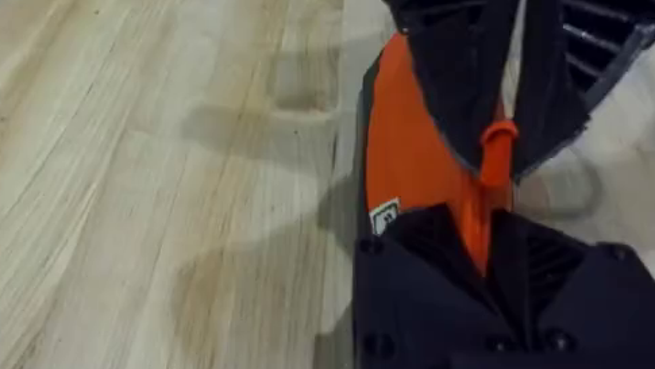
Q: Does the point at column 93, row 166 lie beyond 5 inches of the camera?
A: Yep
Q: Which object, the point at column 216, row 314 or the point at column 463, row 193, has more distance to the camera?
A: point at column 216, row 314
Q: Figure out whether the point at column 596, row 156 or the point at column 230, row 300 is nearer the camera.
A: point at column 230, row 300
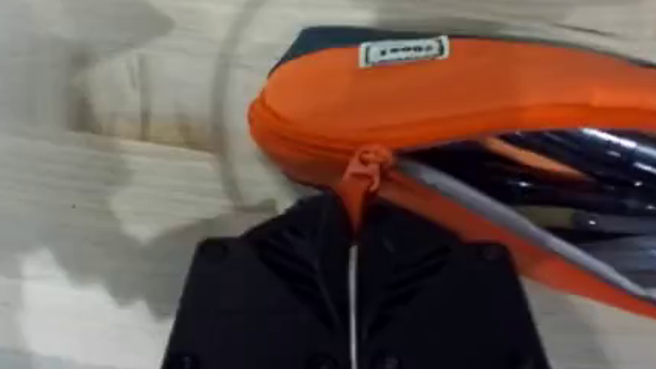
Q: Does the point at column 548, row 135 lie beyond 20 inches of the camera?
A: Nope
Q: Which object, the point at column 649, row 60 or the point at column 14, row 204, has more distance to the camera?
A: point at column 14, row 204
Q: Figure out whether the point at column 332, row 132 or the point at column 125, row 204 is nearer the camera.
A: point at column 332, row 132
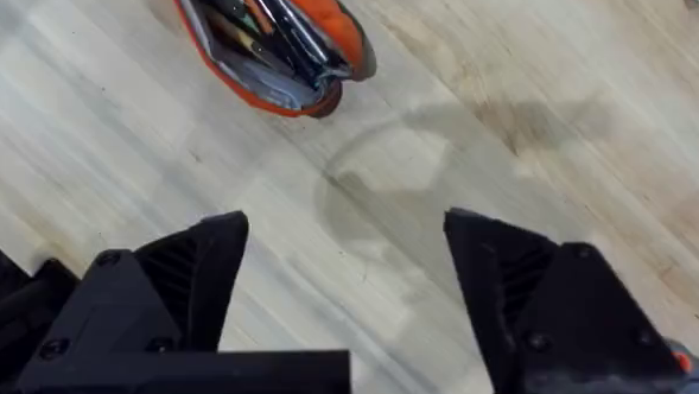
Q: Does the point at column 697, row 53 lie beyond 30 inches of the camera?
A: Nope
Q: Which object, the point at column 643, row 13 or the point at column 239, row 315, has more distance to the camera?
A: point at column 239, row 315
